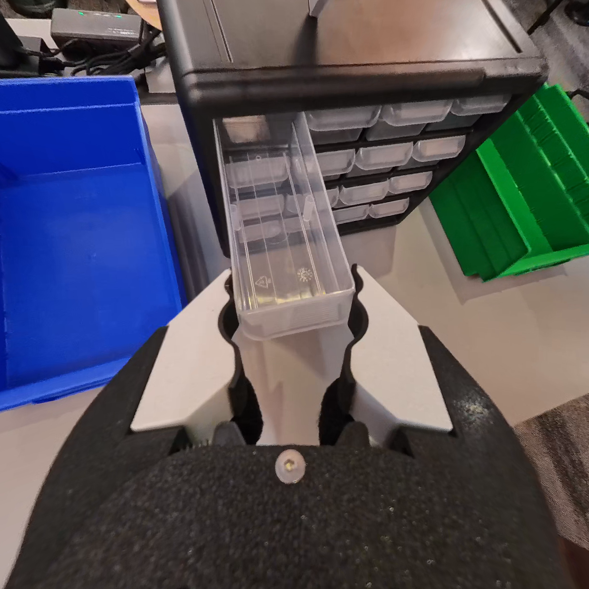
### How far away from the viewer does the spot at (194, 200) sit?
345 mm

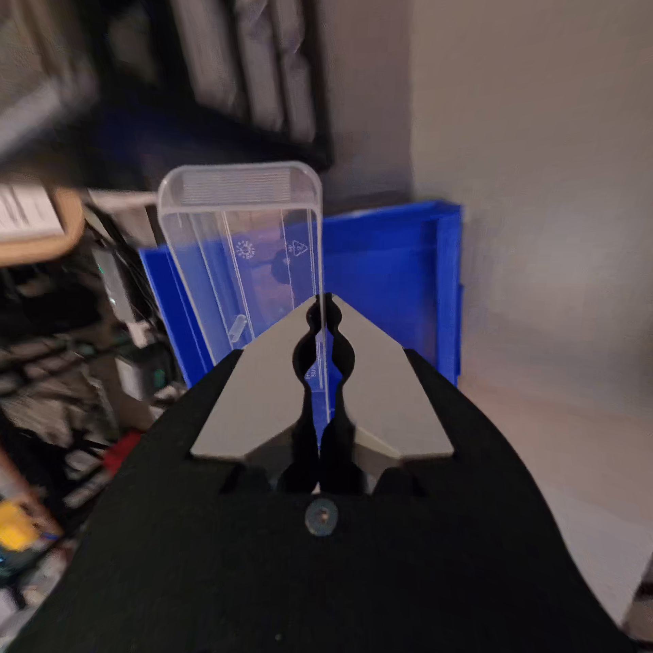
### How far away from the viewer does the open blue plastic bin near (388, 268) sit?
281 mm

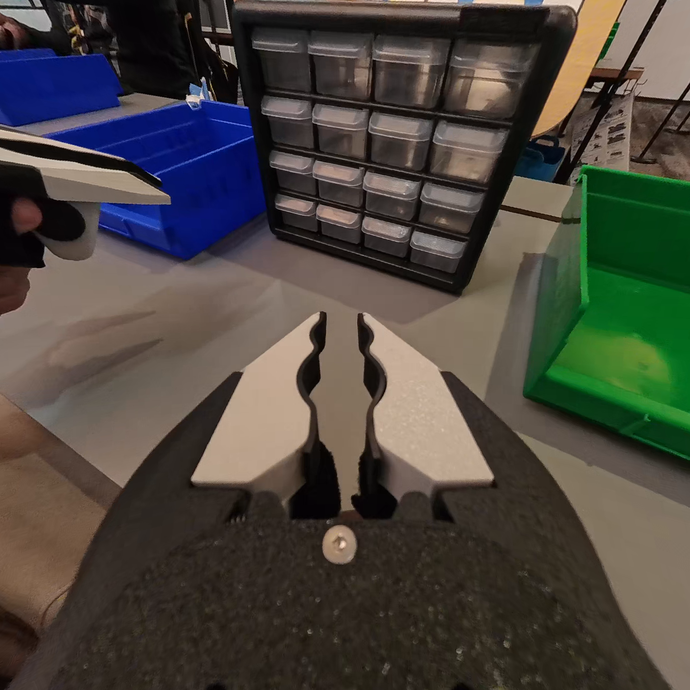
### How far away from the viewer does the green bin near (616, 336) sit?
296 mm

